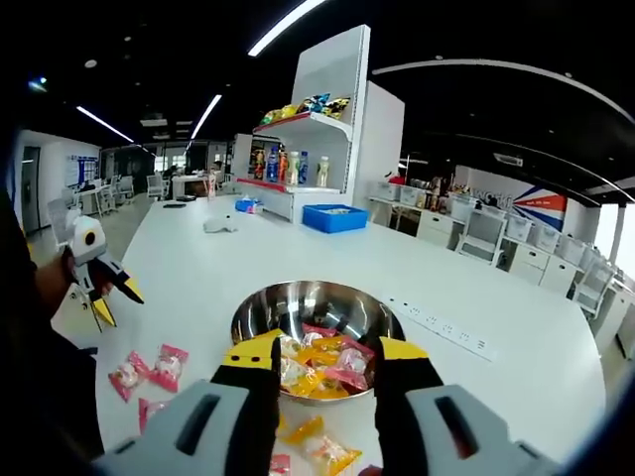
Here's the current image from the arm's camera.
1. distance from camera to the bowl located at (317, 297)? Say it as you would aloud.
Thirty-one centimetres
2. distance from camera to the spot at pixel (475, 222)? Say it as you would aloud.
One hundred seventy-three centimetres
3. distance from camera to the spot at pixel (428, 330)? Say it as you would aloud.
Thirty-four centimetres
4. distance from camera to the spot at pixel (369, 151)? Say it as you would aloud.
Two hundred seventy centimetres
